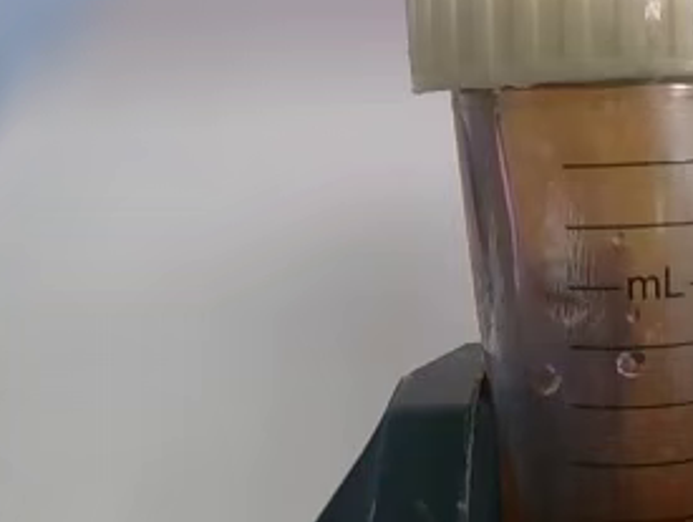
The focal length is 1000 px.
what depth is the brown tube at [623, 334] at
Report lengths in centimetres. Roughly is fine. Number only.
7
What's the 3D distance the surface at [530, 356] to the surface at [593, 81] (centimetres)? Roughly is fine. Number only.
2
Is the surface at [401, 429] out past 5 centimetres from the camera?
yes
